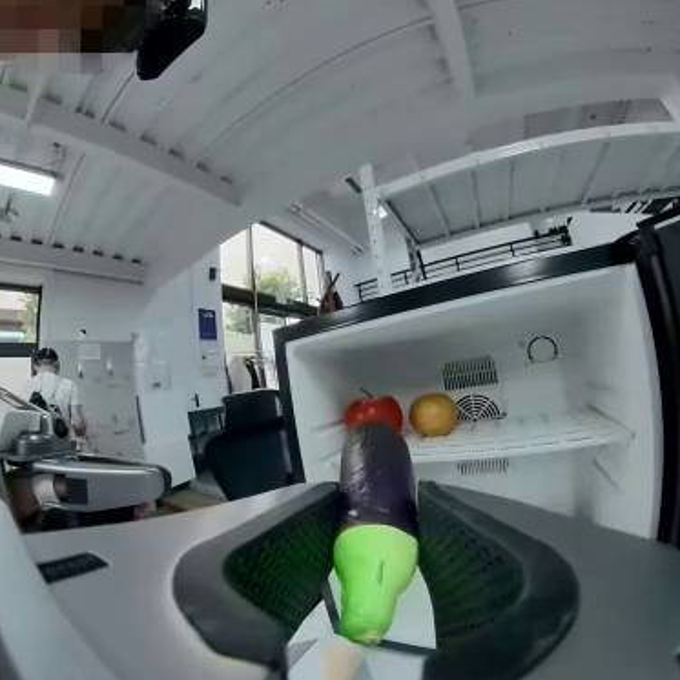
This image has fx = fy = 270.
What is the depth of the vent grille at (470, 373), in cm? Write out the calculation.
Actual size ≈ 8.4 cm
Edge pixels: (444, 378), (494, 369)
Size in the image = √((494 − 444)² + (378 − 369)²) = 51 px
Distance = focal length × actual size / size in the image = 270 × 8.4 / 51 = 44.5 cm
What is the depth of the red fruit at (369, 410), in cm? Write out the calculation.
Actual size ≈ 7.4 cm
Edge pixels: (347, 409), (402, 412)
Size in the image = √((402 − 347)² + (412 − 409)²) = 55 px
Distance = focal length × actual size / size in the image = 270 × 7.4 / 55 = 36.3 cm
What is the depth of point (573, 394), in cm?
36.7
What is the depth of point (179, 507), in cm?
206.1
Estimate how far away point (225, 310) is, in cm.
384.2
